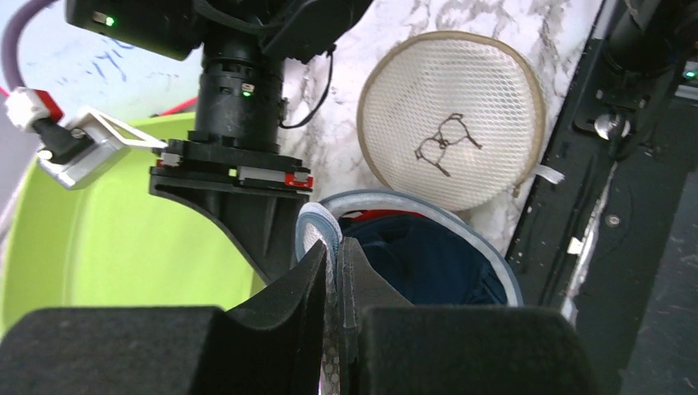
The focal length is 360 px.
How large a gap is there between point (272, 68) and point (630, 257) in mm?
359

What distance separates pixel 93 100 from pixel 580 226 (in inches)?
24.56

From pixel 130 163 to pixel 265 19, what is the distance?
41.4cm

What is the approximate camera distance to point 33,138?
59.7cm

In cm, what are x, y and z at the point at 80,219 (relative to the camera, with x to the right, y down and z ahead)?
(-40.2, 2.5, 52.0)

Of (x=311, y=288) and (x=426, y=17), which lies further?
(x=426, y=17)

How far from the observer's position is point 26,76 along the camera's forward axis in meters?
0.467

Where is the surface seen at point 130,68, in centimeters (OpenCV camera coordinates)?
(-29.1, -17.5, 46.2)

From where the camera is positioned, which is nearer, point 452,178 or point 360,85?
point 452,178

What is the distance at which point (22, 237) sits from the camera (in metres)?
0.464

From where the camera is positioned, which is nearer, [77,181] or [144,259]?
[77,181]

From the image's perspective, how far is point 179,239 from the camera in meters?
0.475

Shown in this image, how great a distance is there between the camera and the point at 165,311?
3.4 cm

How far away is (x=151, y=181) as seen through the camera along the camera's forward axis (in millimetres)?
211

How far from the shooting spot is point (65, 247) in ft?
1.656

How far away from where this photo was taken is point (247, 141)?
229 millimetres

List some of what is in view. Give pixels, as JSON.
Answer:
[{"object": "laundry bag", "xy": [393, 197]}, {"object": "dark blue garment", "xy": [428, 263]}]

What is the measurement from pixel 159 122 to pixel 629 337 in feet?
1.788
